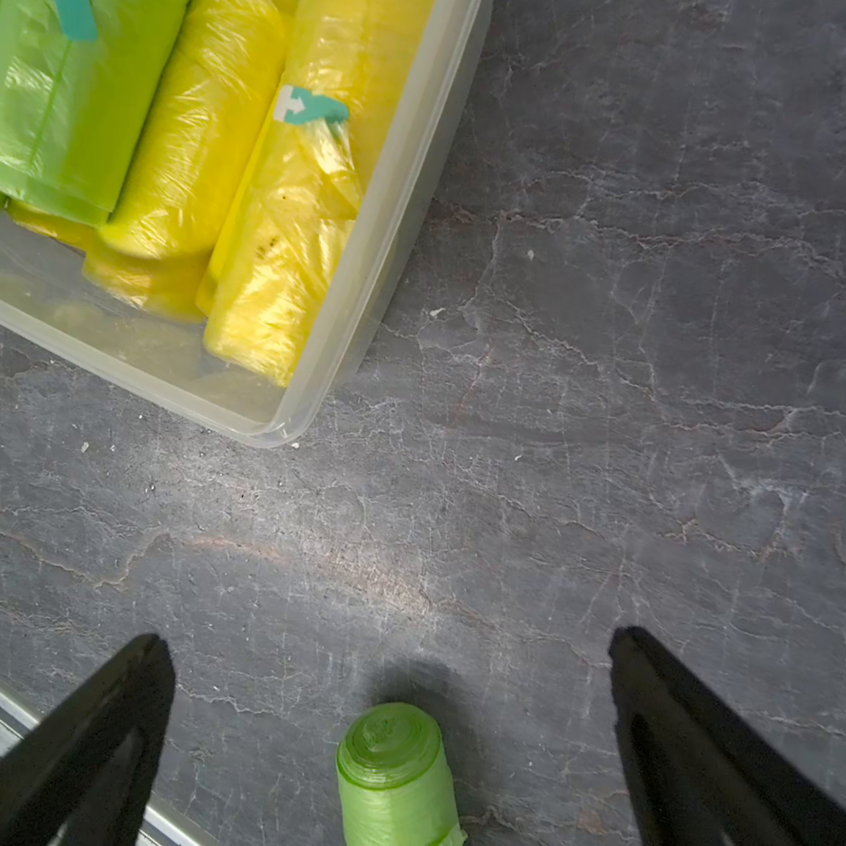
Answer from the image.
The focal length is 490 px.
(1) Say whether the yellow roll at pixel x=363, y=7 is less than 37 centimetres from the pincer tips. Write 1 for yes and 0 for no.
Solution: 1
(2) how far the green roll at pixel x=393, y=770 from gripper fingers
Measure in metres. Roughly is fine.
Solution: 0.15 metres
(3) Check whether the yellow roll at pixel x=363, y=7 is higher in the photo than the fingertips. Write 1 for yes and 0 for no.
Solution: 1
